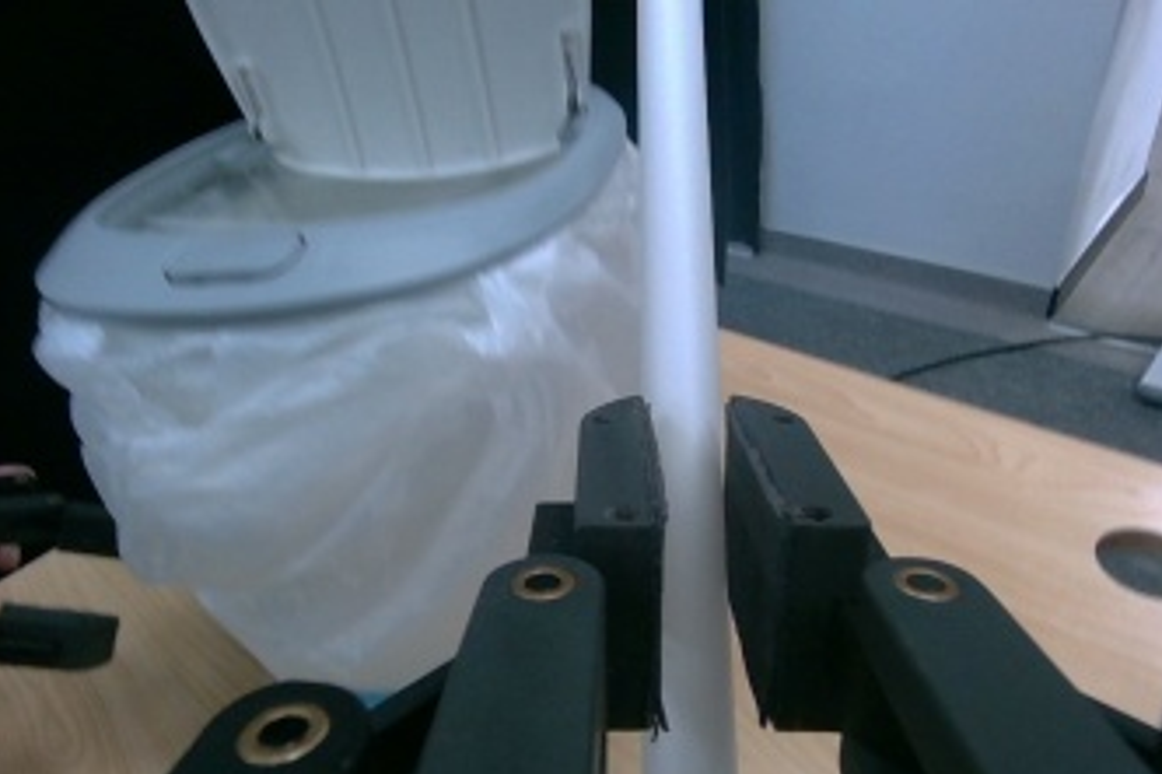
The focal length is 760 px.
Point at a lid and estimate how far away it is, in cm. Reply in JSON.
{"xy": [222, 236], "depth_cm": 21.8}
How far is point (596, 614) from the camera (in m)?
0.067
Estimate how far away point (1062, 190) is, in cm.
153.7
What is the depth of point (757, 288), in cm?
195.3
